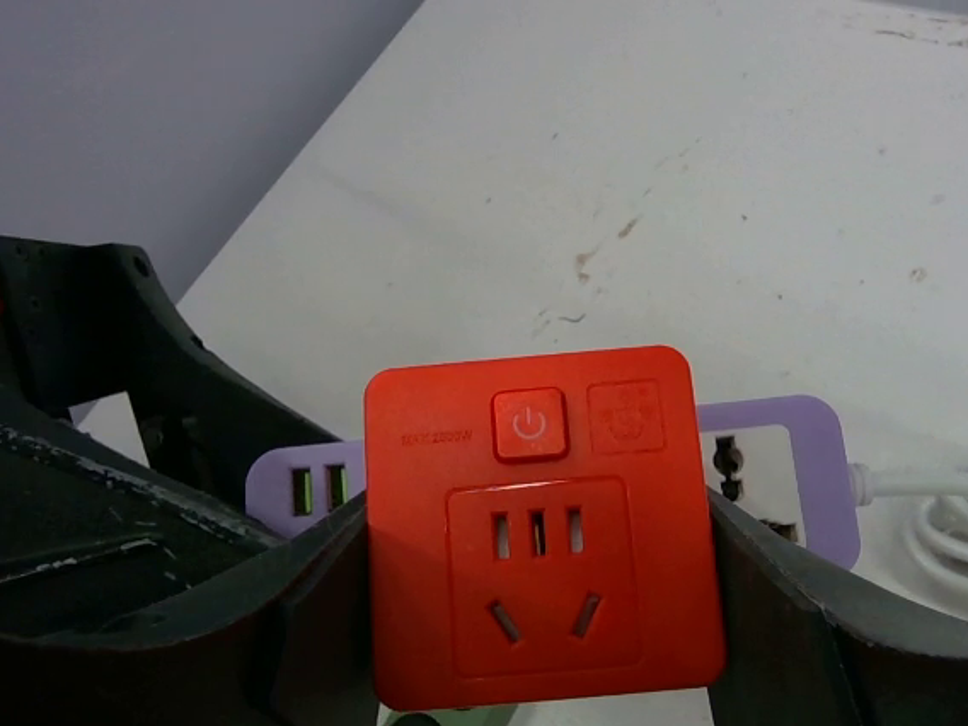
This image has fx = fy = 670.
Side to side, the width of the red cube adapter @ <544, 570> is about 5.8cm.
The nearer to the camera, of the purple socket strip @ <829, 507> and the red cube adapter @ <544, 570>, is the red cube adapter.
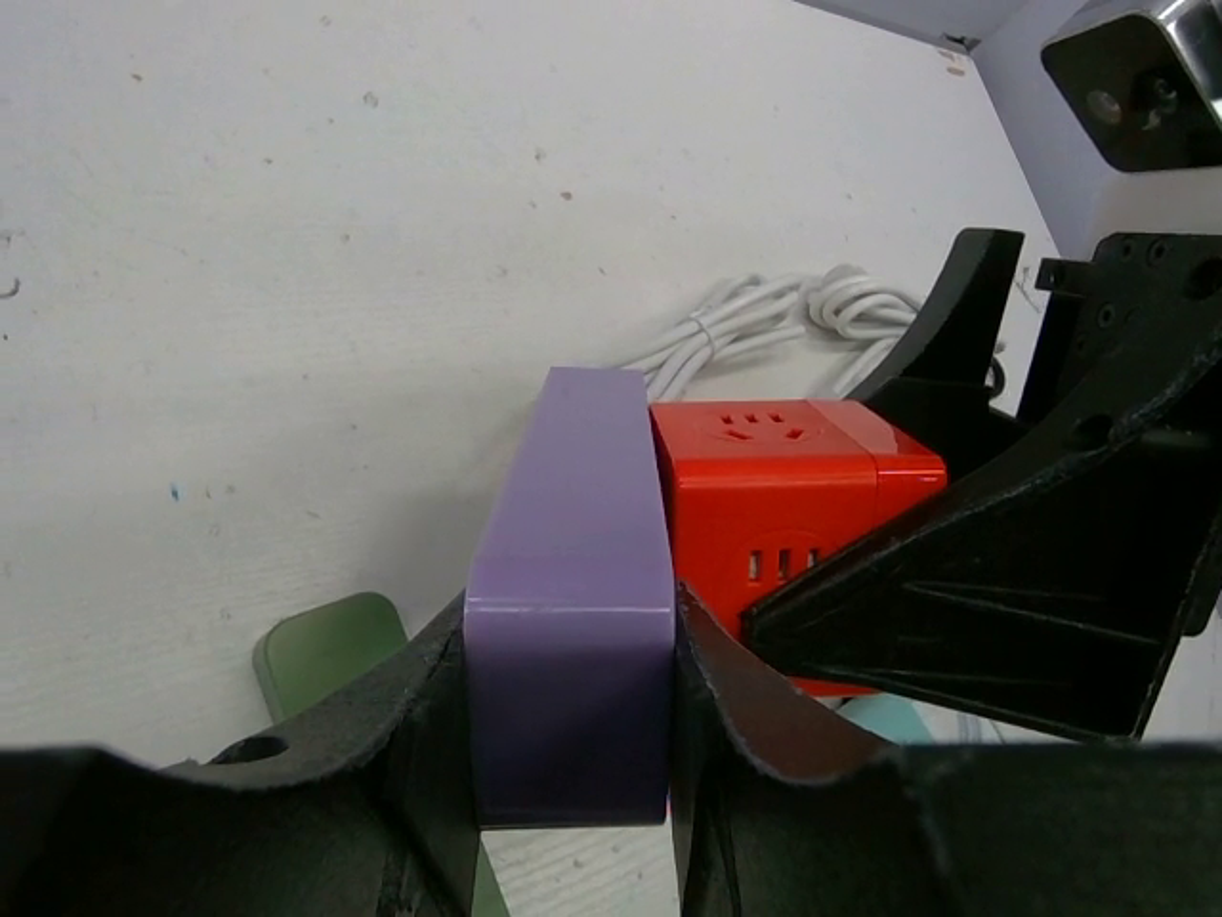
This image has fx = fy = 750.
Side to side, the width of the purple plastic socket strip @ <569, 587> is about 3.0cm.
The nearer to the camera, of the purple plastic socket strip @ <569, 587> and the red plug @ <770, 482>, is the purple plastic socket strip.
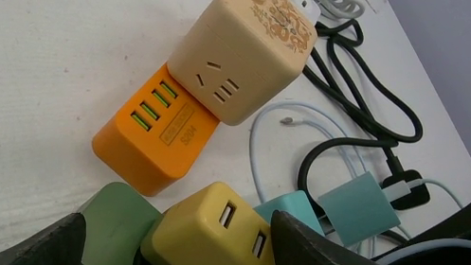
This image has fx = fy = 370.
Side to side, the width of the orange USB hub @ <156, 135> is about 6.2cm.
The nearer to the camera, of the orange USB hub @ <156, 135> and the green power strip @ <118, 216>, is the green power strip.
